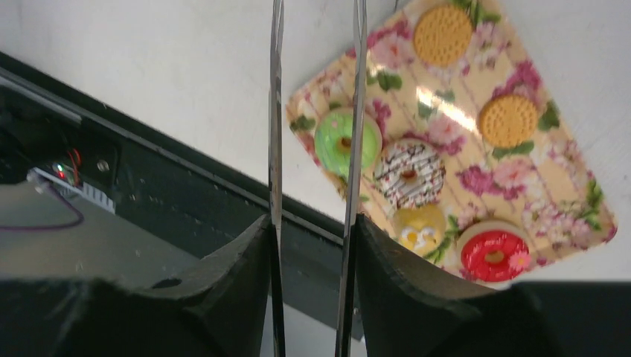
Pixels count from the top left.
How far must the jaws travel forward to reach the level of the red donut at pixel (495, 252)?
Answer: 73 mm
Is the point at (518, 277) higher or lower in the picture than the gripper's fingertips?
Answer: Lower
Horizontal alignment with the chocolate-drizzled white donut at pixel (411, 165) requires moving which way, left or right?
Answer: Right
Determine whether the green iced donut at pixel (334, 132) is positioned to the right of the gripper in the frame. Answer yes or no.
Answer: Yes
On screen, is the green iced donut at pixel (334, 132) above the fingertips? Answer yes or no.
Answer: Yes
